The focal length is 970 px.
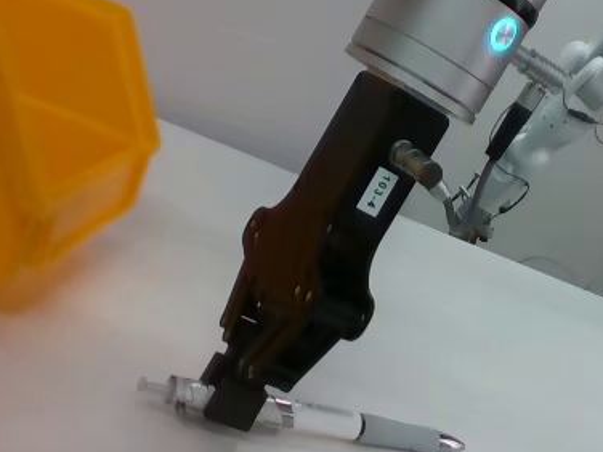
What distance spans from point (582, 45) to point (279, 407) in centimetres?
179.4

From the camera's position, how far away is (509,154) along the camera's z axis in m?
1.884

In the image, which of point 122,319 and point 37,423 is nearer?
point 37,423

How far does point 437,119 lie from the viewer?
349mm

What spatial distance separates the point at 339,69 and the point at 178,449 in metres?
0.469

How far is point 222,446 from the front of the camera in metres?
0.384

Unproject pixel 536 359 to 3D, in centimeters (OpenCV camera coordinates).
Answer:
(14.0, 8.0, 57.6)

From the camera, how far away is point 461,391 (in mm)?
501

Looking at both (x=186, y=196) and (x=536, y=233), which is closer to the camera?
(x=186, y=196)

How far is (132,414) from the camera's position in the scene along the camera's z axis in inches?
15.12

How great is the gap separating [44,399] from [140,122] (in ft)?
0.565

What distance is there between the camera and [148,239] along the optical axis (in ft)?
1.804

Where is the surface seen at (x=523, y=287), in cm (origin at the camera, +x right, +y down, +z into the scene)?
(16.0, 4.5, 69.7)

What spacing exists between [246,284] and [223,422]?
2.33 inches

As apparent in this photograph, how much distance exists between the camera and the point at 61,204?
0.401 meters

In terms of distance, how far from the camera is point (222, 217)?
0.623m

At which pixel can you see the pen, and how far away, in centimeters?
[332, 420], 41.5 centimeters

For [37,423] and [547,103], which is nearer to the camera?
[37,423]
